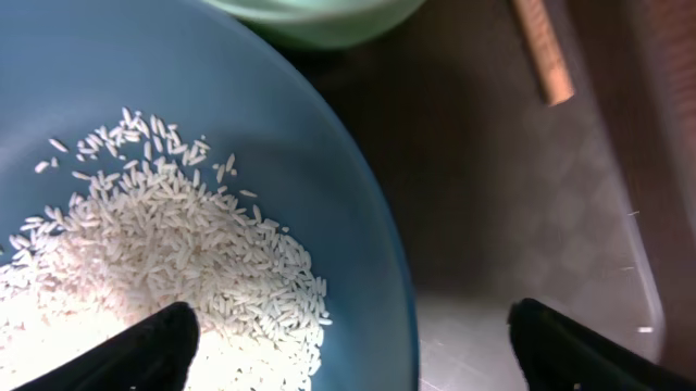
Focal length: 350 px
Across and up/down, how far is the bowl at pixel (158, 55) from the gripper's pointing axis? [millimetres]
left by 60 mm, then up by 63 mm
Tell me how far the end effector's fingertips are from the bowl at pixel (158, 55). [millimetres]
99 mm
